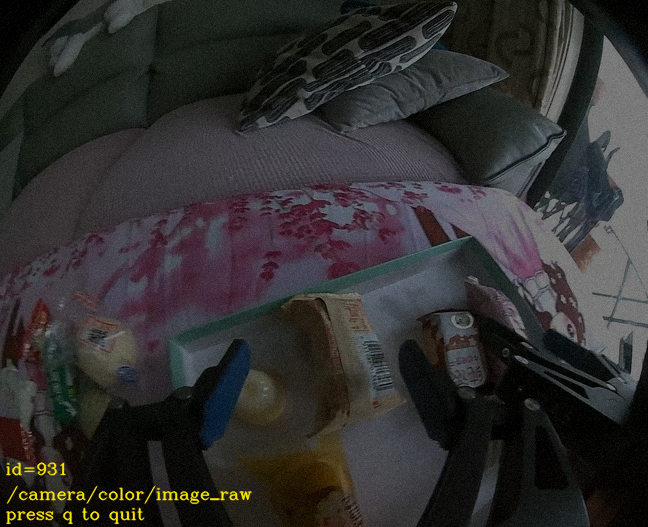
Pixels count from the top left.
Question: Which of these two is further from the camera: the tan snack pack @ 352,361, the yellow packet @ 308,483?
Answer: tan snack pack

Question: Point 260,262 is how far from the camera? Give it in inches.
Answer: 8.6

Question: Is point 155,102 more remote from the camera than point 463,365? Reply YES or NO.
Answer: YES

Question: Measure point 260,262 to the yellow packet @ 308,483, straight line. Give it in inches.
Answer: 7.0

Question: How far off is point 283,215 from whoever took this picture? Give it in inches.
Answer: 10.0

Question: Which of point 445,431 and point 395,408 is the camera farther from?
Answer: point 395,408

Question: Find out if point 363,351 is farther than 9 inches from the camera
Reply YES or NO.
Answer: NO

